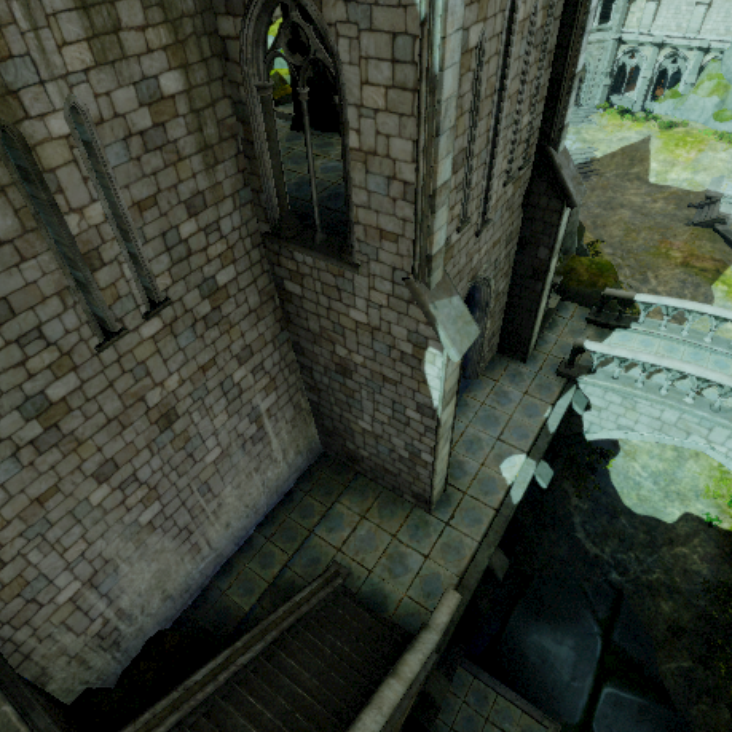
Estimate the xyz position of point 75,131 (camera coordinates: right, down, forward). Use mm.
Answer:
(-3978, -3216, 6742)

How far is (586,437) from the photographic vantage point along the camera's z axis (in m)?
18.4

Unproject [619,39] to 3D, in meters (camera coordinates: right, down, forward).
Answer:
(20.73, -26.85, 40.97)

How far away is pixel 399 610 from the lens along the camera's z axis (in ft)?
40.4

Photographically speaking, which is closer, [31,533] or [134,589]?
[31,533]

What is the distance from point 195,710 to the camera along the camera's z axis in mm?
8611

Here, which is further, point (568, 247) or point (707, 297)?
point (707, 297)

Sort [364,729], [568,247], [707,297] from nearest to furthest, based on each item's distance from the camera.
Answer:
[364,729], [568,247], [707,297]

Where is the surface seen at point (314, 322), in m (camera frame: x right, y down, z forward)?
(-1.17, -1.00, 11.50)

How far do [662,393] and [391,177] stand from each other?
39.7 feet

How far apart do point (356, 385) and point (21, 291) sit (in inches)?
277

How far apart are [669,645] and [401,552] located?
35.8 feet

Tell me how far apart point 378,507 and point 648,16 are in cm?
4539

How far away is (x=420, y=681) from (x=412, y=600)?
1.89 m

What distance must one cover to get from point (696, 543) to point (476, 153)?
1753 cm

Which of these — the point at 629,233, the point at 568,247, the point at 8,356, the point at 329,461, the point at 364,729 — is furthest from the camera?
the point at 629,233

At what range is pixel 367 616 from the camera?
1198 cm

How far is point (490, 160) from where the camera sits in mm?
10849

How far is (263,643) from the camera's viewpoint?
10165mm

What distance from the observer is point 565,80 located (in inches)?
456

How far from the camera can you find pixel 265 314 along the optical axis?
11.5 meters

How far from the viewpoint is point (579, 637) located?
17813 mm

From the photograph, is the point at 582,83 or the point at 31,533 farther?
the point at 582,83
